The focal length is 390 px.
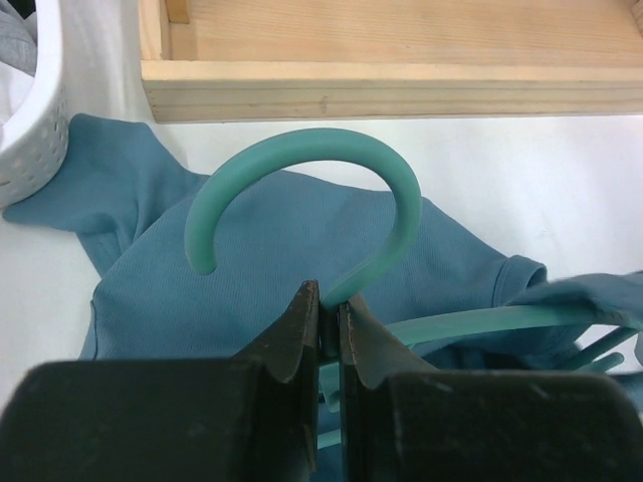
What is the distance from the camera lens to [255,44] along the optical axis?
0.34 meters

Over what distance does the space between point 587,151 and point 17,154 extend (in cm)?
46.5

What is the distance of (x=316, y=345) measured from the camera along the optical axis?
0.10 m

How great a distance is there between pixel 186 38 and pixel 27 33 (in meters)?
0.12

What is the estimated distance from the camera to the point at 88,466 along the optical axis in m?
0.03

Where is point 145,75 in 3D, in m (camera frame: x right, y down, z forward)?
(-0.119, -0.109, 0.254)

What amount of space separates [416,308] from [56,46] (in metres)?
0.26

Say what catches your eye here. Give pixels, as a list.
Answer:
- light teal hanger (402, 191)

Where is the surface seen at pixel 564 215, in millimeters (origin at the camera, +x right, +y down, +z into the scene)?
(217, -24, 355)

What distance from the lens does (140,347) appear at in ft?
0.69

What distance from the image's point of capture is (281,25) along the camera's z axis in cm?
34.9

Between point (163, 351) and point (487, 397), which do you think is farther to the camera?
point (163, 351)

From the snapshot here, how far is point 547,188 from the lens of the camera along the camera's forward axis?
360 mm

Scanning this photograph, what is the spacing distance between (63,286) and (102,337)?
0.08 metres

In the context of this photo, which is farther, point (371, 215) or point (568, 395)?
point (371, 215)

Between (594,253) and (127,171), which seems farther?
(594,253)

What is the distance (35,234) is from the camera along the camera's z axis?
0.26m

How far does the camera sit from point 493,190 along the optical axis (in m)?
0.35
